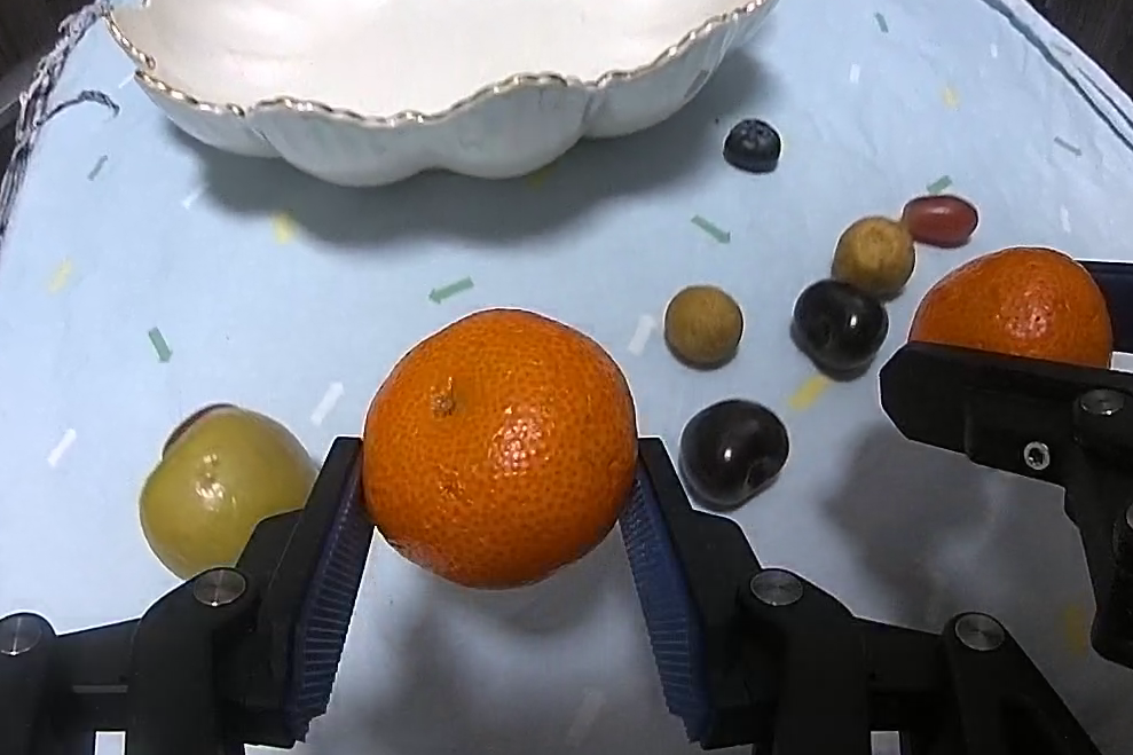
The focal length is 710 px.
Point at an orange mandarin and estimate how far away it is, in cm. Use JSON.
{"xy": [502, 446], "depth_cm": 9.9}
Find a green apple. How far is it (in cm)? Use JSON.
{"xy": [213, 495], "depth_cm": 14.6}
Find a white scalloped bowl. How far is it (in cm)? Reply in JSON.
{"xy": [459, 139], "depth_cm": 19.8}
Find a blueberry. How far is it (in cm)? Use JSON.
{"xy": [754, 144], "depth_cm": 24.5}
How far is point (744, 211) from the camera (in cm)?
23.9
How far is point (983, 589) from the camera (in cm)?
14.5
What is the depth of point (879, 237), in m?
0.201
